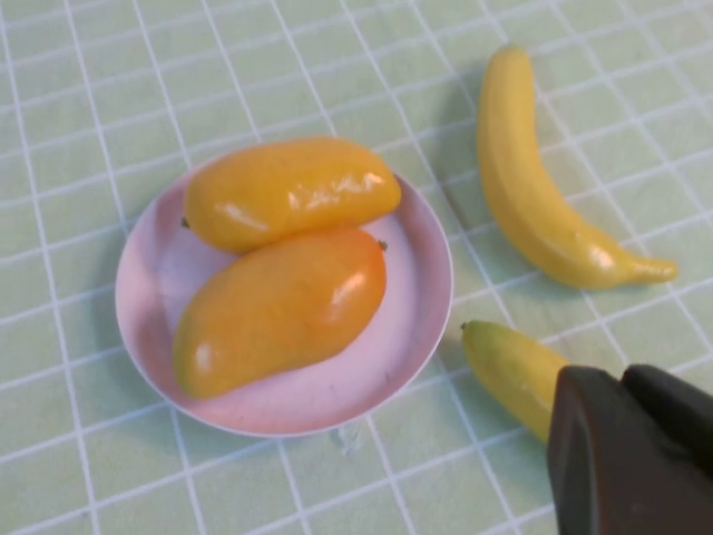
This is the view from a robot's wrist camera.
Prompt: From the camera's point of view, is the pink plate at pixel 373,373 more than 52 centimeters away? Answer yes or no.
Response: No.

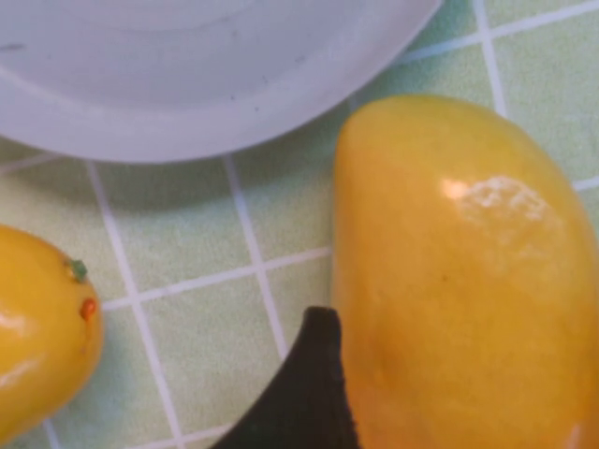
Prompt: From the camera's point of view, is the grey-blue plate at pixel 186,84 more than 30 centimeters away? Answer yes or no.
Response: No.

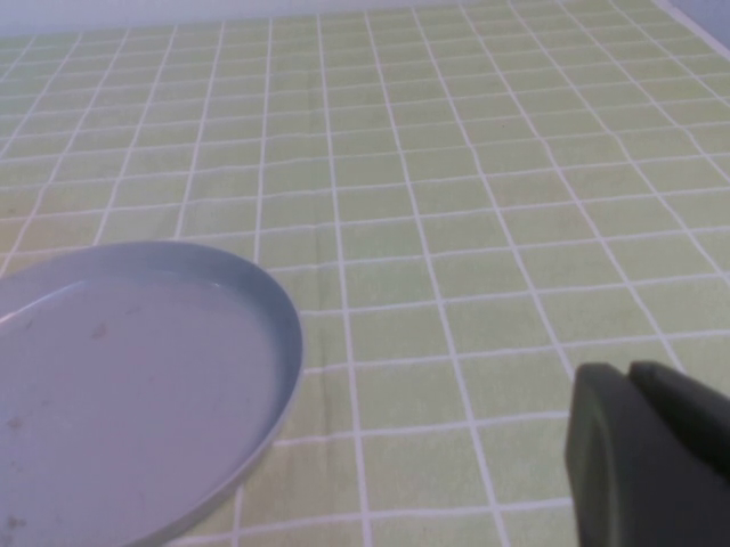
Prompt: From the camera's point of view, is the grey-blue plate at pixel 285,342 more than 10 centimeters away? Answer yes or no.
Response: Yes.

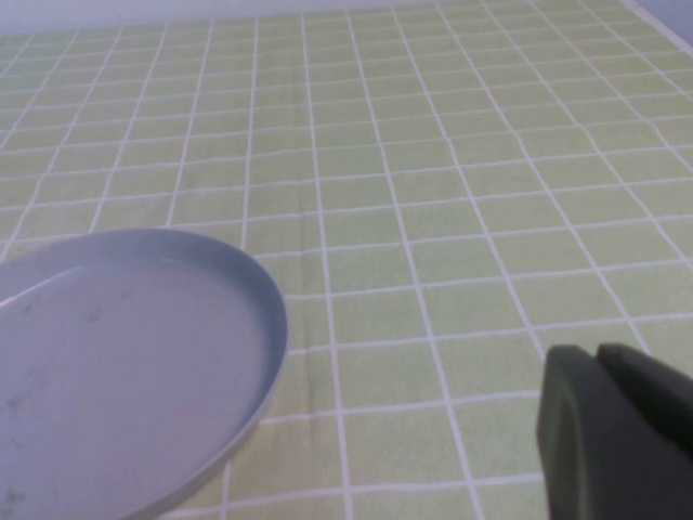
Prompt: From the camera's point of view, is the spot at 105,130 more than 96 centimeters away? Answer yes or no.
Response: No.

